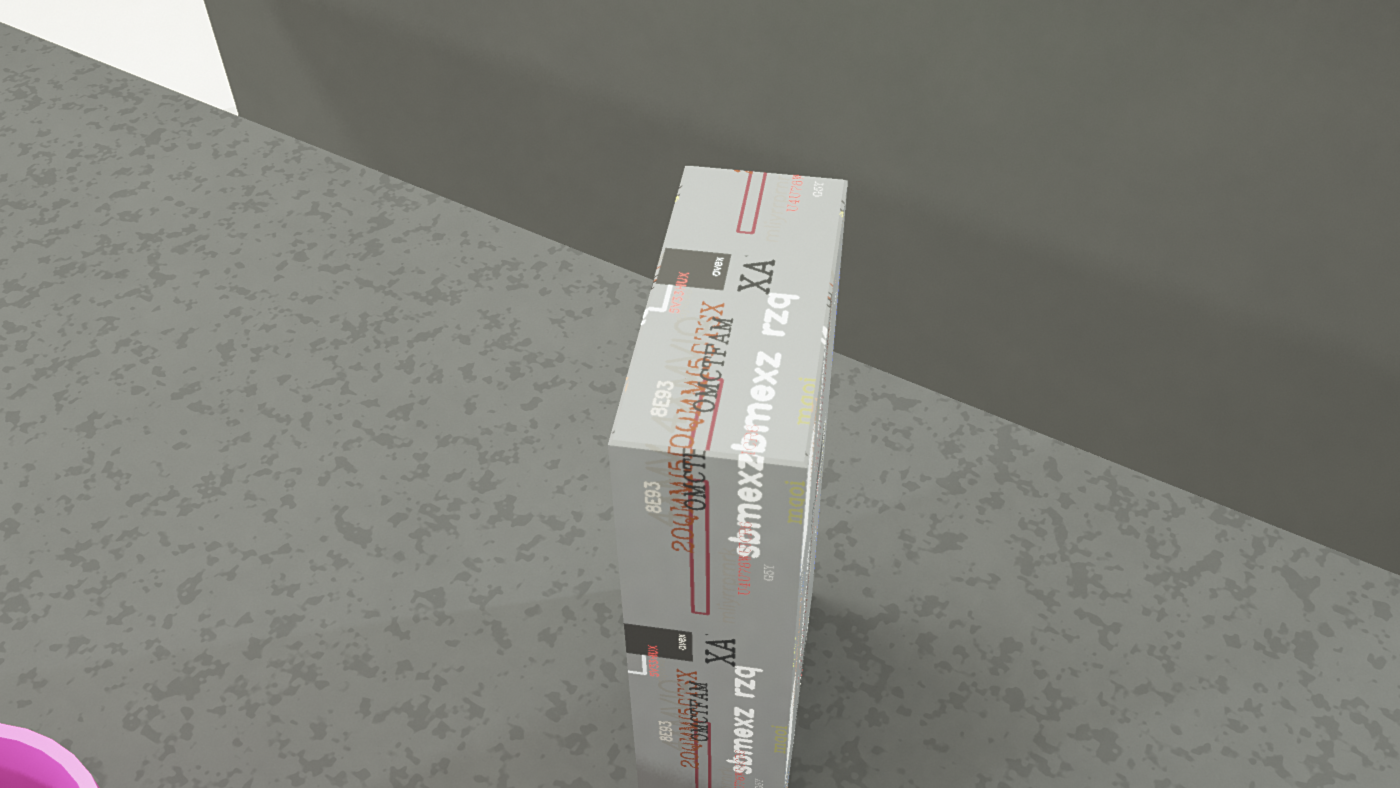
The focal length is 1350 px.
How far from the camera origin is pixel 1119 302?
755 millimetres

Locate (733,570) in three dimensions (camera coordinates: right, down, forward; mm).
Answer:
(7, 37, 285)

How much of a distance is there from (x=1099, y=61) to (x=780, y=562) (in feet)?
1.55

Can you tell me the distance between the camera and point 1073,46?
670 mm

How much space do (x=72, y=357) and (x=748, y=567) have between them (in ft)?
1.14

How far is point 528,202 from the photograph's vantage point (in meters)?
0.97

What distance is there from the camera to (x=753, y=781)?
0.35 meters

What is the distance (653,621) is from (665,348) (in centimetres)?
6.5

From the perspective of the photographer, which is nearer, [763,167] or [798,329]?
[798,329]

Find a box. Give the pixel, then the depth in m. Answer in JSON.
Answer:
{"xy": [726, 474], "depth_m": 0.262}

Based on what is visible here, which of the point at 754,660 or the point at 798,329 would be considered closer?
the point at 798,329

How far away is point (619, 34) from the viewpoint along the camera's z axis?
824mm

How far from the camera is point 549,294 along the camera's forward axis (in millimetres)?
540

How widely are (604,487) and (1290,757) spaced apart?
23.1 cm

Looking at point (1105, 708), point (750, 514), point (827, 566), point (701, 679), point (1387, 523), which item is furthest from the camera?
point (1387, 523)

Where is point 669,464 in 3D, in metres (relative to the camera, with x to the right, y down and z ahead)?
(-0.006, 0.014, 0.263)

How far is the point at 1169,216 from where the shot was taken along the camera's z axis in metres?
0.70

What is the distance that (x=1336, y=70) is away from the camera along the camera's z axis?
23.99 inches
